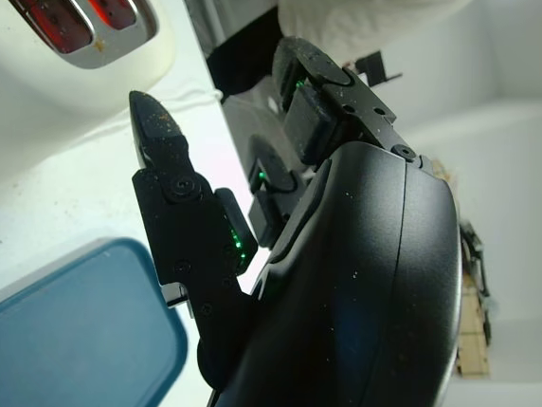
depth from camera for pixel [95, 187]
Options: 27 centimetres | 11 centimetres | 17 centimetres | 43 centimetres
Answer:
27 centimetres
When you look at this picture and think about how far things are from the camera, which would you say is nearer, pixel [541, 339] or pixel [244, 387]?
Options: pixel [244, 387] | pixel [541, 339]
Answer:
pixel [244, 387]
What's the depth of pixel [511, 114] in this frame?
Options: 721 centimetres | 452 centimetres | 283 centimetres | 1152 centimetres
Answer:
283 centimetres
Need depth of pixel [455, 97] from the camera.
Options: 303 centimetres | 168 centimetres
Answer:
303 centimetres
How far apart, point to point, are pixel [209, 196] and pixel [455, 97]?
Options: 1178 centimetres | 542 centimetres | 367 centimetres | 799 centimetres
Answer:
367 centimetres
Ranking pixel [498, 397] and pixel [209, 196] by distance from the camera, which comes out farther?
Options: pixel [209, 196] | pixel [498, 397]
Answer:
pixel [498, 397]
